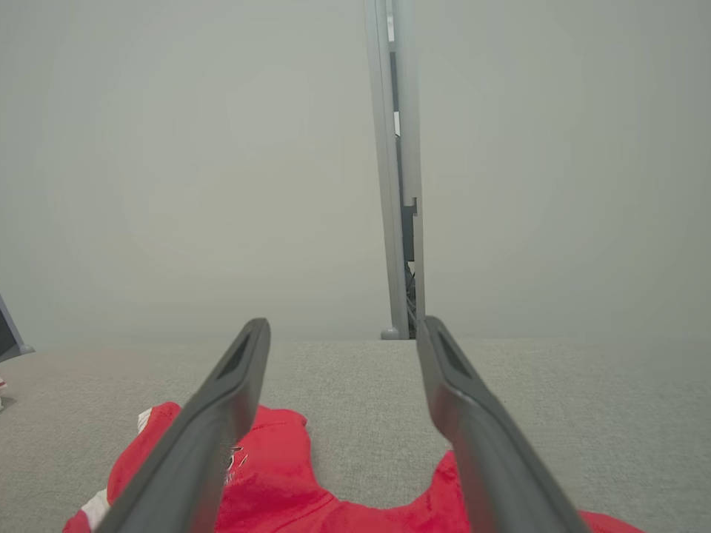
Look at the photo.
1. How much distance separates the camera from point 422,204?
It's roughly 672 millimeters from the lens.
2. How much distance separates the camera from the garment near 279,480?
It's roughly 214 millimeters from the lens.
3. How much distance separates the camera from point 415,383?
It's roughly 350 millimeters from the lens.
